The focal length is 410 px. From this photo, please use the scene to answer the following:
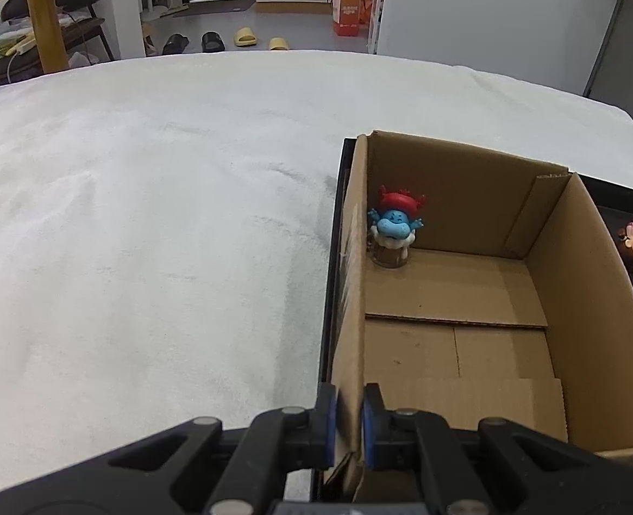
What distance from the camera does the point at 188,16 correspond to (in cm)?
256.6

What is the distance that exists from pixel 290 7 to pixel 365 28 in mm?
734

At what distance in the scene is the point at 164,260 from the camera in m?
0.321

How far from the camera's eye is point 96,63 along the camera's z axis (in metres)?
1.463

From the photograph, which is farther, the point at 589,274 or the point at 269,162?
the point at 269,162

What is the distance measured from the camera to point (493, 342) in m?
0.254

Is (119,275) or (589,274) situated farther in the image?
(119,275)

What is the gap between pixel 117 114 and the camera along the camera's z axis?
1.712 feet

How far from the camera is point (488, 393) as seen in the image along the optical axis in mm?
222

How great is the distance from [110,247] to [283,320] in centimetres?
18.0

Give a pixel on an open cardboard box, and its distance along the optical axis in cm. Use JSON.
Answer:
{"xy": [605, 314], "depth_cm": 19.5}

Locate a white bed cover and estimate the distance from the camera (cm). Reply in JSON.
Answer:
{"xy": [138, 233], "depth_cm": 34.4}

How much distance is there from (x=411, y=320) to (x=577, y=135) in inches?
19.08

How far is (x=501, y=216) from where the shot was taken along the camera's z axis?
0.276 m

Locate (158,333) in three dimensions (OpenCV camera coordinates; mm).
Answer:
(-115, 52, 274)

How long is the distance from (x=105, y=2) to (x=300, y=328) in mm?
1796

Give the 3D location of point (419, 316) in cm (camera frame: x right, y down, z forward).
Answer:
(6.9, 4.0, 26.5)

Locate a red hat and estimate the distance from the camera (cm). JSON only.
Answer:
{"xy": [400, 202], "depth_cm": 26.9}

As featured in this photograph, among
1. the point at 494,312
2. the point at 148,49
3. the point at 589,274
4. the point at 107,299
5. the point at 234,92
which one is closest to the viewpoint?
the point at 589,274

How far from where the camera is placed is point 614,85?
123.4cm
